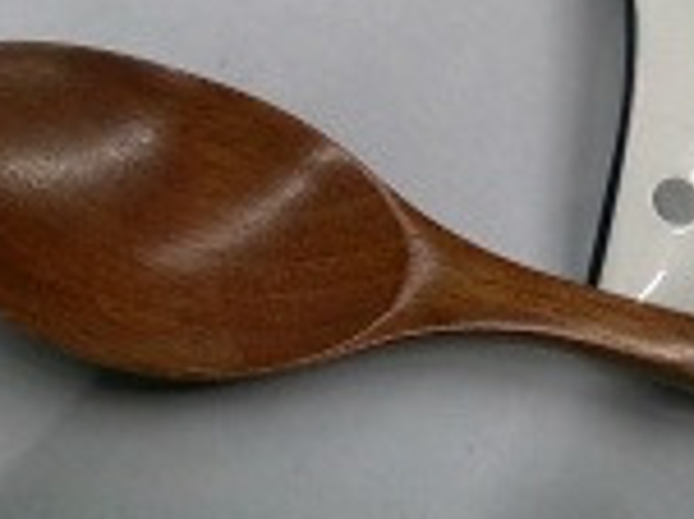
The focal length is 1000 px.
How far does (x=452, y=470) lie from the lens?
12.2 centimetres

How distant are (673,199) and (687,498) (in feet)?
0.122

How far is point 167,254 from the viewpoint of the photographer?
0.121 m

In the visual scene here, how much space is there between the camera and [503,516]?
0.394ft

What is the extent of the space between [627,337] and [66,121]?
0.073 metres

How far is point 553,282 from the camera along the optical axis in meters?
0.123

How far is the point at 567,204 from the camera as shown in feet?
0.475

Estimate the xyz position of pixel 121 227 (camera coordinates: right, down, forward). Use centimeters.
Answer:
(-2.8, -0.4, 12.1)

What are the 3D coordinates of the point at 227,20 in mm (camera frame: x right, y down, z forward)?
(-19, -37, 153)

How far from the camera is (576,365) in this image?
0.132 meters

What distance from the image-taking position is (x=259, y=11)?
155 mm

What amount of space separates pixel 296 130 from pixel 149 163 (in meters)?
0.020

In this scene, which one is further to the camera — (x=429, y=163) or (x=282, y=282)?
(x=429, y=163)

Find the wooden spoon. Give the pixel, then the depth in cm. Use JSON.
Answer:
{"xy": [167, 213], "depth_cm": 12.3}

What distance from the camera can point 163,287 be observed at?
0.119 m

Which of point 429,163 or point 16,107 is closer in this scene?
point 16,107
